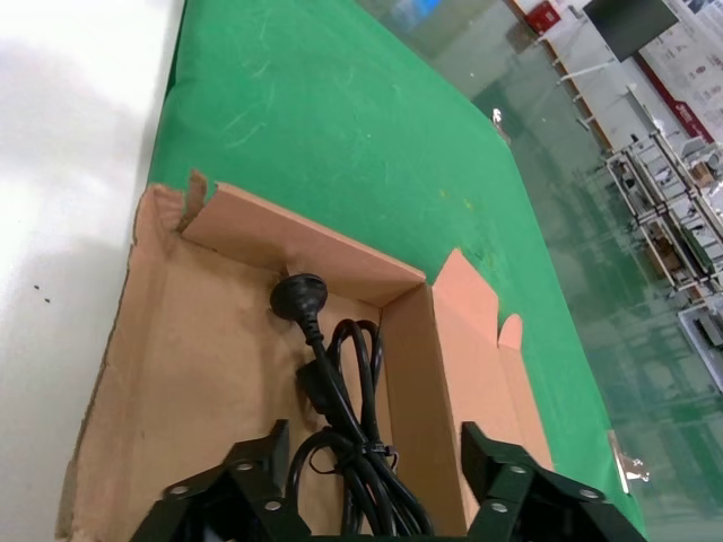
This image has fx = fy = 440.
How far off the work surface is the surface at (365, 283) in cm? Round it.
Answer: 3 cm
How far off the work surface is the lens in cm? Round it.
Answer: 25 cm
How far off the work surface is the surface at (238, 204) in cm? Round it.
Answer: 6 cm
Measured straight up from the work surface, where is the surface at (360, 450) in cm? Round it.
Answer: 6 cm
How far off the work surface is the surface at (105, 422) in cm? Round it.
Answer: 5 cm
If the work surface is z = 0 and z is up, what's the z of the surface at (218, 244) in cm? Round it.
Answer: 2 cm
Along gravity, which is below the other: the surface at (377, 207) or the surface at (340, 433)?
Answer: the surface at (377, 207)
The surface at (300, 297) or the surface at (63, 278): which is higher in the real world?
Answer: the surface at (300, 297)
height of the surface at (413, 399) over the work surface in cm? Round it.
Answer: 3 cm
